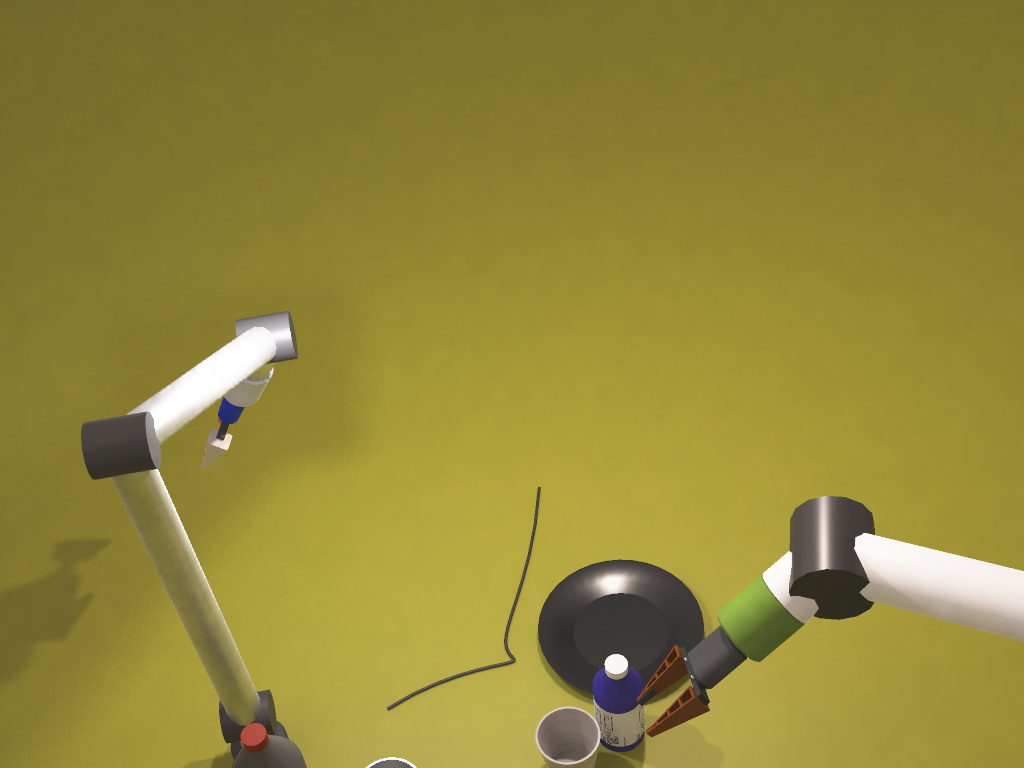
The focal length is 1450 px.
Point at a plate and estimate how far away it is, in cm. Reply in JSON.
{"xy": [617, 620], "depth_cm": 211.8}
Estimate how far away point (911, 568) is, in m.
1.508
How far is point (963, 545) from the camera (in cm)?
216.2
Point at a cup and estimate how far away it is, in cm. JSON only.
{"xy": [568, 738], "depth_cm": 196.7}
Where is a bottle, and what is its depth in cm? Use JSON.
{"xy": [618, 705], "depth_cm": 189.1}
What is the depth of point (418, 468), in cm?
236.1
